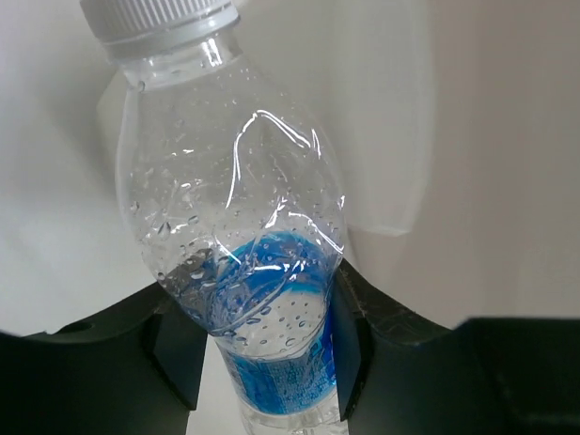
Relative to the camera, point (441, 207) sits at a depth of 756 mm.
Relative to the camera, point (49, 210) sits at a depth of 336 mm.
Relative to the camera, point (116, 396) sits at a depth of 64 mm.
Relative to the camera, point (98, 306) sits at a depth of 380 mm.
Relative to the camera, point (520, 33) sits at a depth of 508 mm.
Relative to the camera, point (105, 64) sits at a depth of 375 mm.
